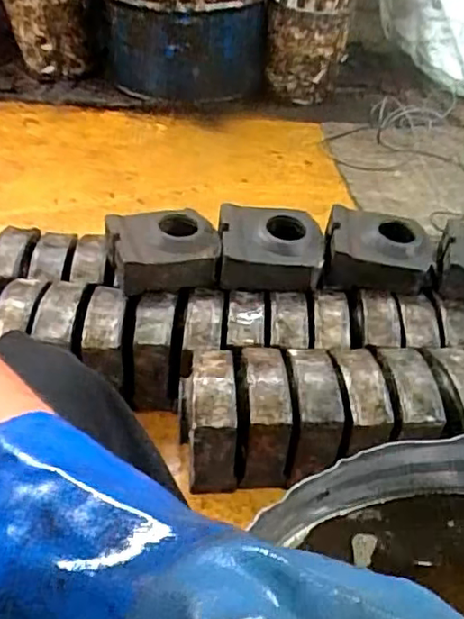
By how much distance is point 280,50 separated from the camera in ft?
7.38

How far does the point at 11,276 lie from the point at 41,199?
58.9cm

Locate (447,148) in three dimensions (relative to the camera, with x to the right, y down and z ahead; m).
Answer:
(0.771, -0.577, 2.149)

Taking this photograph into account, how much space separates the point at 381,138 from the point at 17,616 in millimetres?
2018

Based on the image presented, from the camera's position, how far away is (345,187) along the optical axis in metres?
1.85

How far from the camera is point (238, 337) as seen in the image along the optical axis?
1.01 meters

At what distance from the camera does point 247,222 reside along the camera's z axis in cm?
112.0

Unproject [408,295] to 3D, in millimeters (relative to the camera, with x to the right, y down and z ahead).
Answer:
(324, -25, 1098)

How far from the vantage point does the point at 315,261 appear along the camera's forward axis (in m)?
1.07

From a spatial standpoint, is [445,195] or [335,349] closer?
[335,349]

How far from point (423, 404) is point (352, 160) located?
1238mm

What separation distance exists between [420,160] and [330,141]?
307mm

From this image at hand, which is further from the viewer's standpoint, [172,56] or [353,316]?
[172,56]

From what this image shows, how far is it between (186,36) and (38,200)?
866 mm

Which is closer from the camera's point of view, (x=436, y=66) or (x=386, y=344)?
(x=386, y=344)

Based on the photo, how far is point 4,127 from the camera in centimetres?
207.5

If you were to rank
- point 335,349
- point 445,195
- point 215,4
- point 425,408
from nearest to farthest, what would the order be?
point 425,408, point 335,349, point 445,195, point 215,4

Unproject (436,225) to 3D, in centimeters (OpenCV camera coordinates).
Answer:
(54.7, -22.4, 160.3)

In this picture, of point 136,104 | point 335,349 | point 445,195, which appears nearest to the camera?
point 335,349

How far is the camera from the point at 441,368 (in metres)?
0.95

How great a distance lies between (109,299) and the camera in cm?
105.7

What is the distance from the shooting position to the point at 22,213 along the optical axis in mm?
1641

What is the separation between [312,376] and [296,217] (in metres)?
0.35
